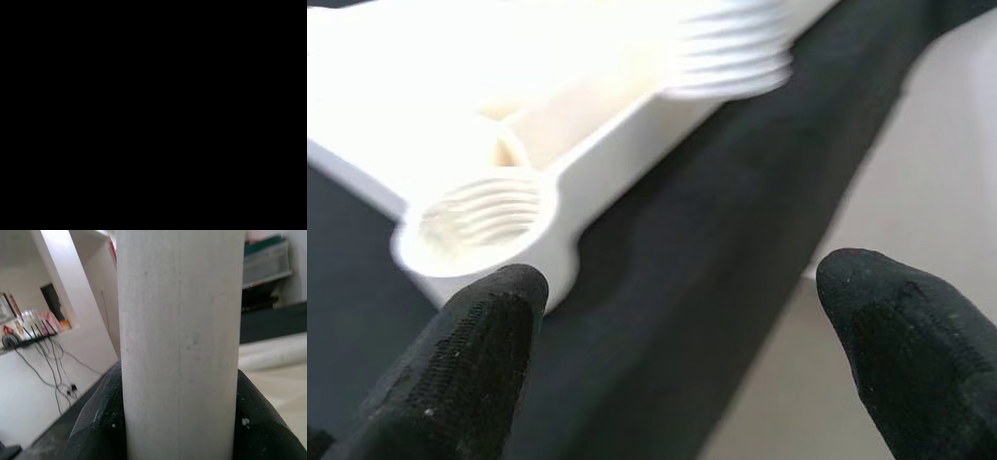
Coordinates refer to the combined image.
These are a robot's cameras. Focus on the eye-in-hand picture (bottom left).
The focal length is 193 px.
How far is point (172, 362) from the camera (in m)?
0.054
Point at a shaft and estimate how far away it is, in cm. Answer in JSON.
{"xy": [179, 345], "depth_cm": 5.4}
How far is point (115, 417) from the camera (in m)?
0.059
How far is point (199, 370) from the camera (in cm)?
5.5
